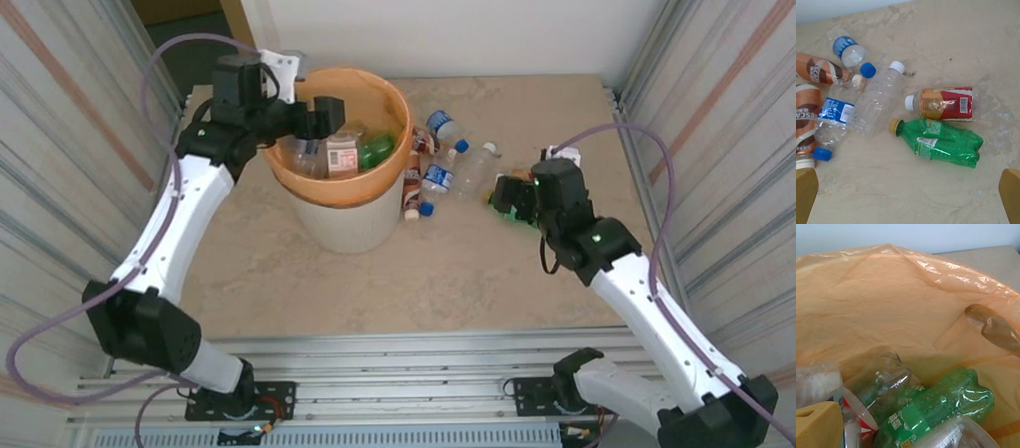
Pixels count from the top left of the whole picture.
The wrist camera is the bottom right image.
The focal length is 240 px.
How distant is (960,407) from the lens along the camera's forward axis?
8.90 inches

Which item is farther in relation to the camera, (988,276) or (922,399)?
(922,399)

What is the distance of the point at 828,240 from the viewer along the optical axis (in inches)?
20.02

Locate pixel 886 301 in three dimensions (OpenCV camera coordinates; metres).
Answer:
(-0.019, -0.030, 0.209)

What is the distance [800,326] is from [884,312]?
7.1 centimetres

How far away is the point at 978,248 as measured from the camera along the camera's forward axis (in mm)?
724

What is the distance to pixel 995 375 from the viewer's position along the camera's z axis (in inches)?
9.31

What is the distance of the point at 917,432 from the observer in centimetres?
21.7

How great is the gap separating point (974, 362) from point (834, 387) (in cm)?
14.3

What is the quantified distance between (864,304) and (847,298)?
18 mm

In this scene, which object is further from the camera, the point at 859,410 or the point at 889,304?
the point at 859,410

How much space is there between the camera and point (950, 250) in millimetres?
688

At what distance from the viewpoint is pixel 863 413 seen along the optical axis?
251 millimetres

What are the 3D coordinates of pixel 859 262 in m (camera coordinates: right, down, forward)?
(-0.033, -0.051, 0.165)

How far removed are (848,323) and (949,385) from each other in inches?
4.42

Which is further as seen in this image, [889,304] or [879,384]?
[879,384]

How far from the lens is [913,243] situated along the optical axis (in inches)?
23.86

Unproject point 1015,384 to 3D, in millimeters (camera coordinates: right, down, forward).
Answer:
(106, 48, 226)

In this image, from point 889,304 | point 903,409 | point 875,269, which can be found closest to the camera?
point 875,269

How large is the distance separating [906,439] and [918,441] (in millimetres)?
19

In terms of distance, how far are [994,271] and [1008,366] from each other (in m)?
0.54

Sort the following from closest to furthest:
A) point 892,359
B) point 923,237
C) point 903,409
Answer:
point 903,409 → point 892,359 → point 923,237

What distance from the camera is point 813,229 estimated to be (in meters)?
0.48
